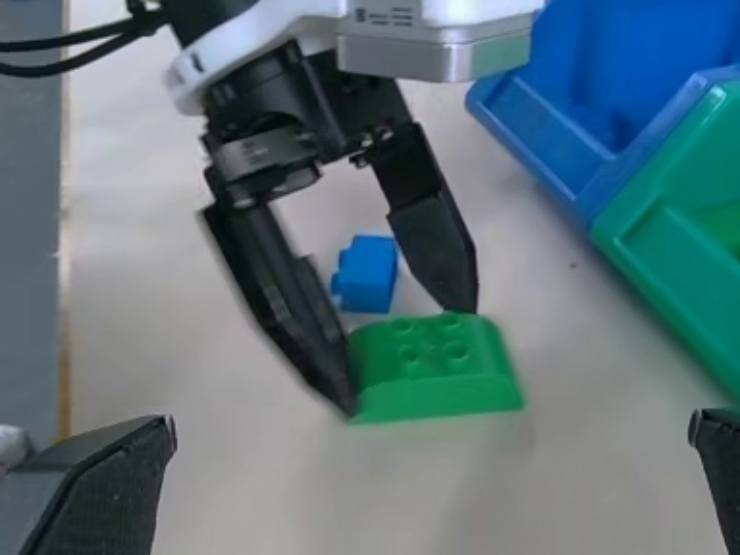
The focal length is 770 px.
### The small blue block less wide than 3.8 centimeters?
Yes.

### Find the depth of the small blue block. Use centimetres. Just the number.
28.6

